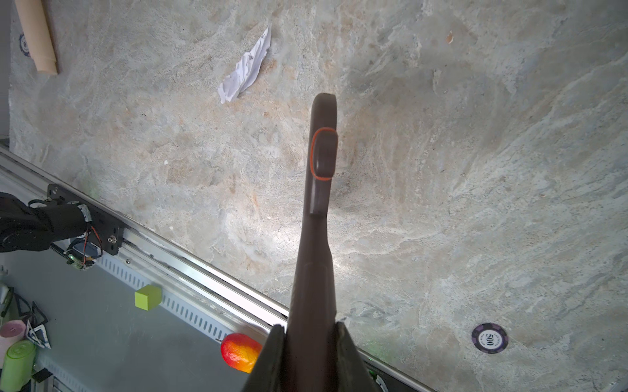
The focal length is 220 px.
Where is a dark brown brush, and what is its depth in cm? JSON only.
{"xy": [321, 190], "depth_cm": 13.5}
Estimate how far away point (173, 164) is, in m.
0.384
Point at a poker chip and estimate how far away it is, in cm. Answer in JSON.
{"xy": [489, 337], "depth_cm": 29.0}
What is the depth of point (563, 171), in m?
0.246
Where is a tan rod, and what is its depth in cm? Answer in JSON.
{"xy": [38, 38], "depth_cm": 40.0}
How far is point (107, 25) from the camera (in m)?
0.374
